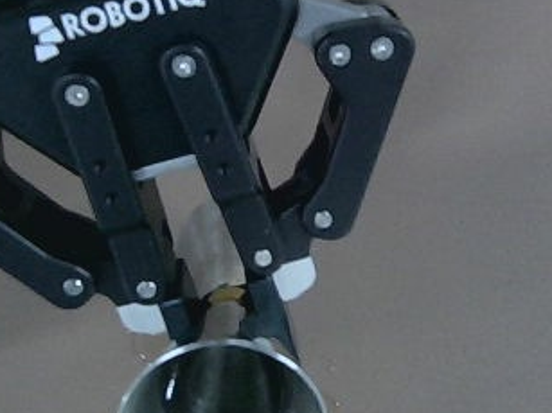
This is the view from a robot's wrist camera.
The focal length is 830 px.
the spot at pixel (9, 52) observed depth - 19 centimetres
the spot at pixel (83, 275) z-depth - 22 centimetres
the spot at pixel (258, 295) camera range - 23 centimetres
